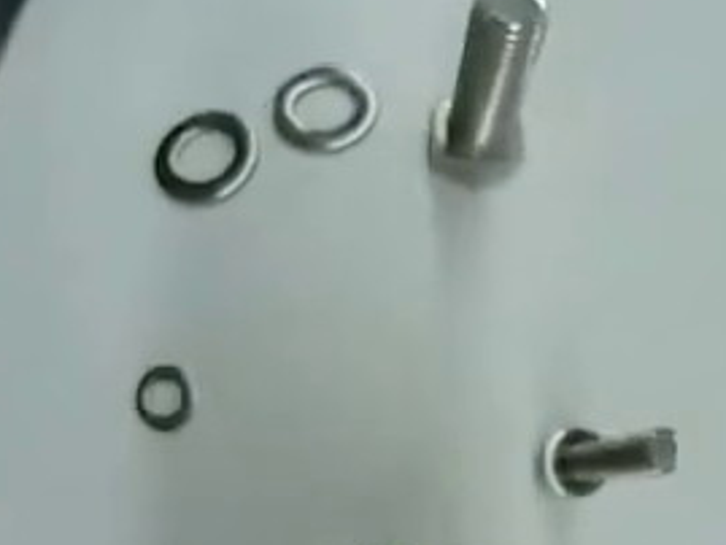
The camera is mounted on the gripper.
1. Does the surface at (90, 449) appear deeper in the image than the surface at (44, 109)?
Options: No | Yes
No
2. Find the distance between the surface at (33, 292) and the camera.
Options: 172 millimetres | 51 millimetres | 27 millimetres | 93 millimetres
172 millimetres
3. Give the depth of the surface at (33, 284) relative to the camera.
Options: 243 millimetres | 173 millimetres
173 millimetres
